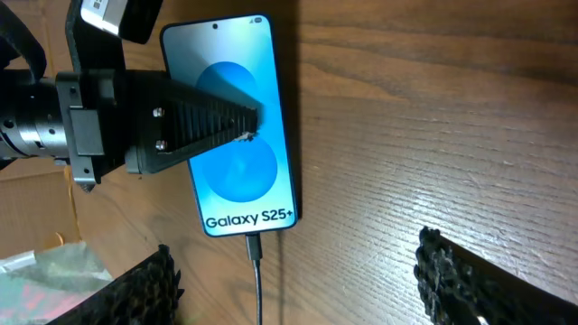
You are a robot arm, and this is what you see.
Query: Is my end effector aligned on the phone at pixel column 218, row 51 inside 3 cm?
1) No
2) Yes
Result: 1) No
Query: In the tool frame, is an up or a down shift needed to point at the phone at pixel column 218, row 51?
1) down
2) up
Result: 2) up
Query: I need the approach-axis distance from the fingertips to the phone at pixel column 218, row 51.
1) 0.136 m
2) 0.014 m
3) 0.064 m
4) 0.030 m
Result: 1) 0.136 m
